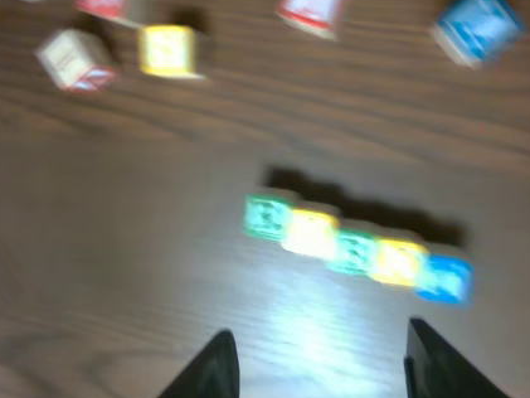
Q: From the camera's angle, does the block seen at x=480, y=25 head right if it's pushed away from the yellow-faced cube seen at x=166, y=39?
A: Yes
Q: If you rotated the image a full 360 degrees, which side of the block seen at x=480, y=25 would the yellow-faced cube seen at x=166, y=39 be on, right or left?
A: Left
